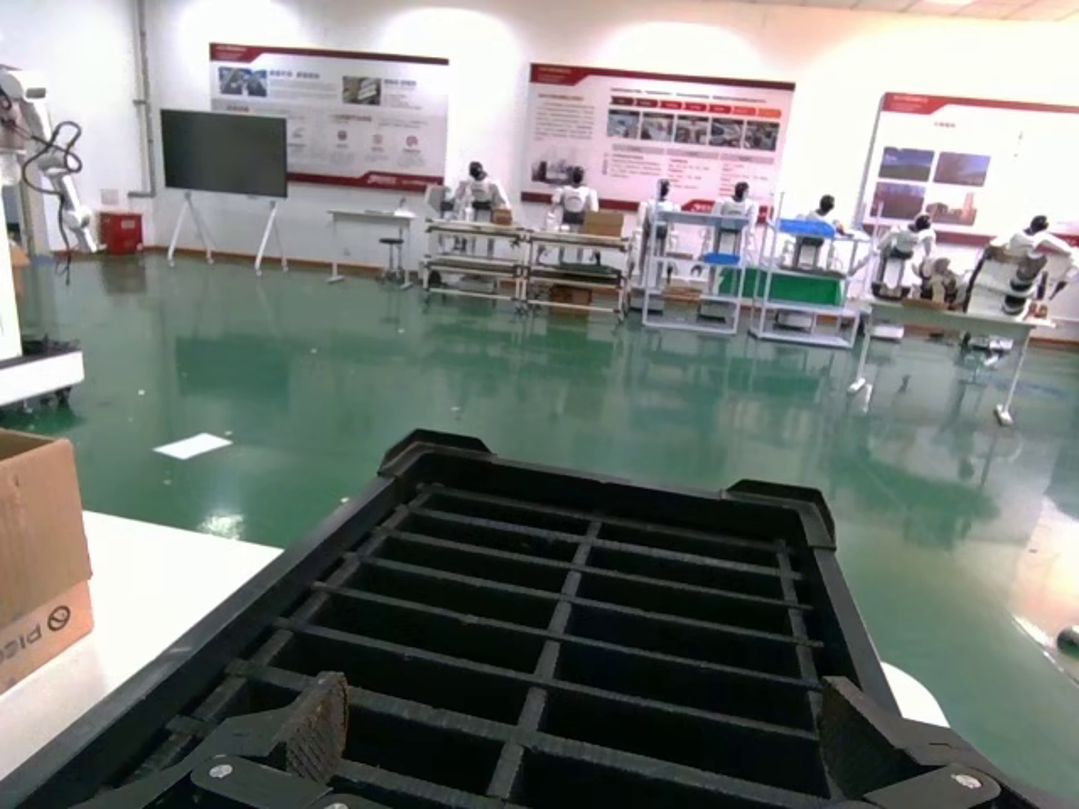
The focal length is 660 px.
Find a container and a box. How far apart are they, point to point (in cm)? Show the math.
Container: pixel (592, 557), depth ≈ 47.4 cm
Box: pixel (32, 538), depth ≈ 46.1 cm
Gap across the image ≈ 39.6 cm
Depth gap = 47.4 - 46.1 = 1.3 cm
Straight-line distance = √(gap across the image² + depth gap²) = √(39.6² + 1.3²) = 39.6 cm
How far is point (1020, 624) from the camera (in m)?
2.002
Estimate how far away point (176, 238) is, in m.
6.464
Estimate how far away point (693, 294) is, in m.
5.574
